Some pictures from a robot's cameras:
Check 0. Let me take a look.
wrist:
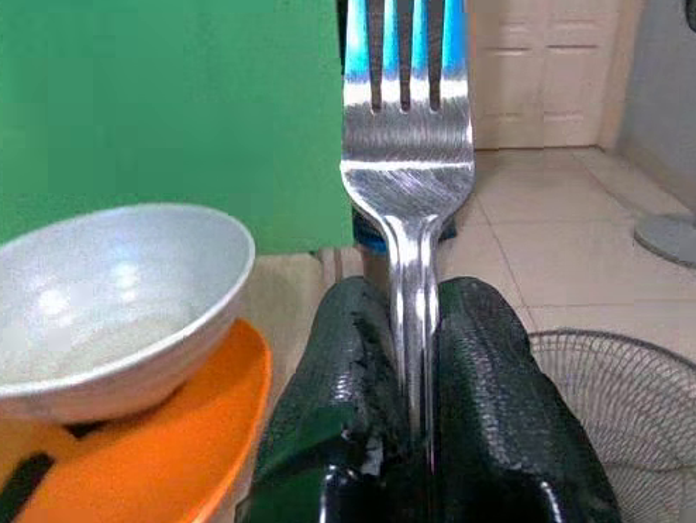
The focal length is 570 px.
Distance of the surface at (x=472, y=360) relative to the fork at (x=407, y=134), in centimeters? 5.6 cm
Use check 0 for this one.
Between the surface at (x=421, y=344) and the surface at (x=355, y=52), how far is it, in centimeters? 6.6 cm
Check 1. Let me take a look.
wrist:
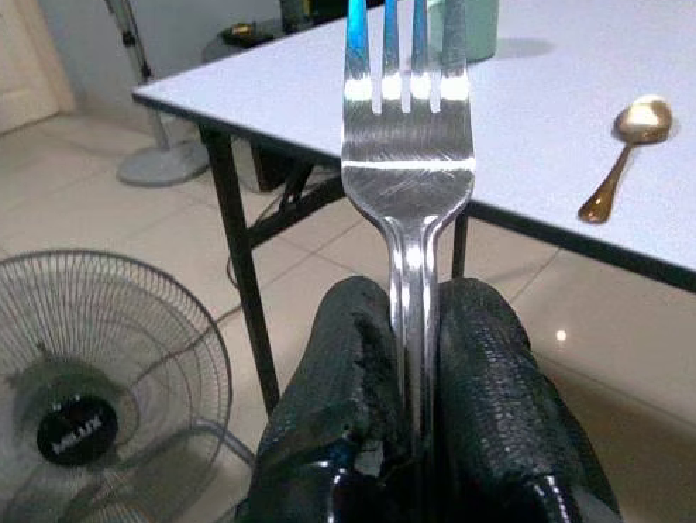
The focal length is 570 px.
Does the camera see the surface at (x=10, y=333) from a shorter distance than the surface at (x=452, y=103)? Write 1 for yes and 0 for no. 0
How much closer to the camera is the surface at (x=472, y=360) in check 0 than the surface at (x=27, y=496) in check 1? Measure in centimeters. 62.2 cm
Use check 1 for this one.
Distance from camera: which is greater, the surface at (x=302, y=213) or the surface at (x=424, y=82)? the surface at (x=302, y=213)
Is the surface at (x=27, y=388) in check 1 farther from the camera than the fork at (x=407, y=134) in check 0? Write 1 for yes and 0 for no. 1
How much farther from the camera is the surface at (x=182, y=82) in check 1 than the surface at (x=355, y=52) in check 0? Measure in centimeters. 53.5 cm
